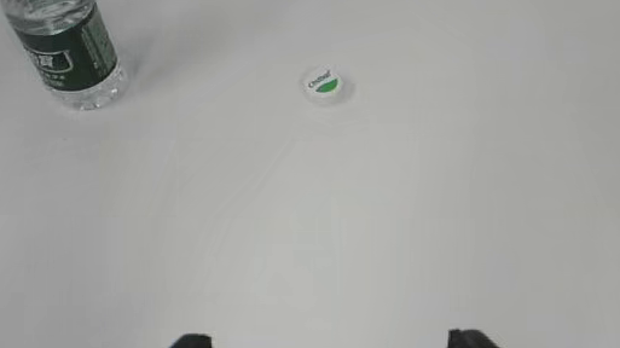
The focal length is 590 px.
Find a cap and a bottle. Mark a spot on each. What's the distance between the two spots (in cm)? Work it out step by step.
Cap: at (325, 85), depth ~ 45.5 cm
Bottle: at (64, 38), depth ~ 40.0 cm
Offset in the image plane ~ 17.4 cm
Depth offset = 45.5 - 40.0 = 5.5 cm
Straight-line distance = sqrt(offset in the image plane**2 + depth offset**2) = sqrt(17.4**2 + 5.5**2) = 18.2 cm
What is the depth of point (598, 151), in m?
0.429
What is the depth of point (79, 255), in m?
0.394
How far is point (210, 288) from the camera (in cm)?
38.1
